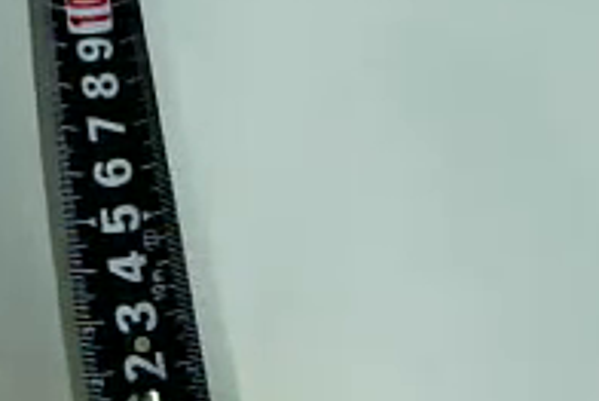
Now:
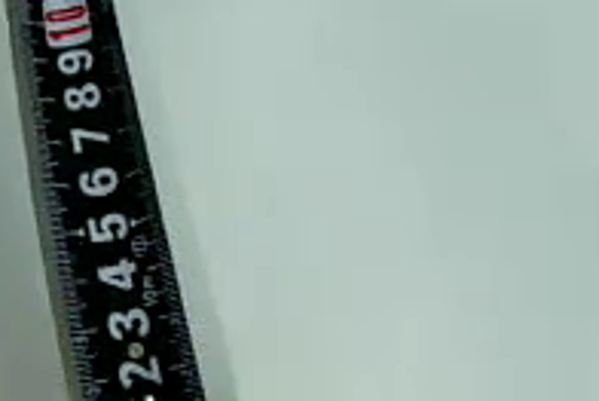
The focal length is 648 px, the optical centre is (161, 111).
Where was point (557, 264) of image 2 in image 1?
[511, 103]
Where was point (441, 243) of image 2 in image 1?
[399, 68]
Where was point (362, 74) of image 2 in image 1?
out of view
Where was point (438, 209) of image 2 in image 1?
[396, 39]
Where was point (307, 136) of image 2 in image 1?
out of view
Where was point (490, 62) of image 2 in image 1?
out of view
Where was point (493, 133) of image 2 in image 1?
out of view
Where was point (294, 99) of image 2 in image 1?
out of view
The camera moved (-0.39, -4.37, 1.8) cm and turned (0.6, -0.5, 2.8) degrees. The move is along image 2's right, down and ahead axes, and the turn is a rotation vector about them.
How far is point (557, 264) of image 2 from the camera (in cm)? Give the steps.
In image 1: (511, 103)
Lens distortion: too large to triangulate
Depth: about 13.7 cm
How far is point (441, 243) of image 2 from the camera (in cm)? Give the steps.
In image 1: (399, 68)
Lens distortion: too large to triangulate
Depth: about 14.1 cm
